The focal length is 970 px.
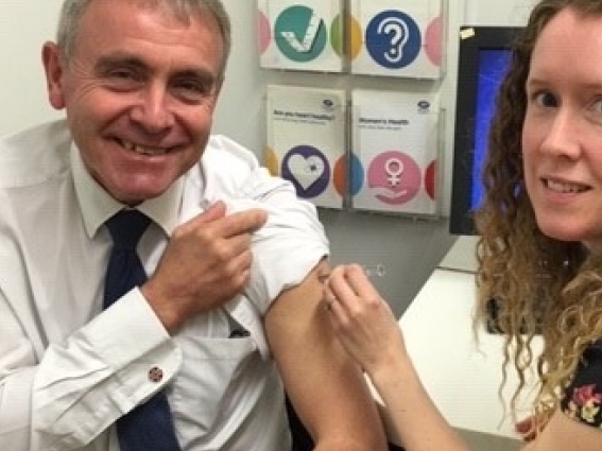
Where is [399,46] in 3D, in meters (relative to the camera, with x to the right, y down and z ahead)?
(0.21, -0.38, 2.08)

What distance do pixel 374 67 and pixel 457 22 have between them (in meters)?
0.20

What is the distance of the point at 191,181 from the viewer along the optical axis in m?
1.61

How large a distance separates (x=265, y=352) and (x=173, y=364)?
180 mm

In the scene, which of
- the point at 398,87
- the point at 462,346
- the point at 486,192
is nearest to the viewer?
the point at 486,192

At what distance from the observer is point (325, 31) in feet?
7.01

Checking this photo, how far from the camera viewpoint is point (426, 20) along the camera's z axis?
204cm

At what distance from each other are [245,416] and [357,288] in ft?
1.03

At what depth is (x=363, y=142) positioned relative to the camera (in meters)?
2.19

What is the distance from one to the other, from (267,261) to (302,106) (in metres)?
0.77

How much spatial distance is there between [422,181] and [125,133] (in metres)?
0.89

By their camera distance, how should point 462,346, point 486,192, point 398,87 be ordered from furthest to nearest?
point 398,87
point 462,346
point 486,192

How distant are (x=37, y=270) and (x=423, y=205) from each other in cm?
97

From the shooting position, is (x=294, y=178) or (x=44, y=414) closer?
(x=44, y=414)

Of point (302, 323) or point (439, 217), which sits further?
point (439, 217)

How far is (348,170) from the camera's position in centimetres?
224

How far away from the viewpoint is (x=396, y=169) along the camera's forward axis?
2.18 metres

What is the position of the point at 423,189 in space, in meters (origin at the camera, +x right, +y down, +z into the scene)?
(0.27, -0.08, 2.17)

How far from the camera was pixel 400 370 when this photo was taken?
1.38 metres

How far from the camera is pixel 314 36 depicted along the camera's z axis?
2.15 metres

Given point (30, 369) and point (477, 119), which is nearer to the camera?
point (30, 369)

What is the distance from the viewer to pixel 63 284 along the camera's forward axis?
1.52m

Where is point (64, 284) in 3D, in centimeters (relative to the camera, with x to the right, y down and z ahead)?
(-37, 9, 152)
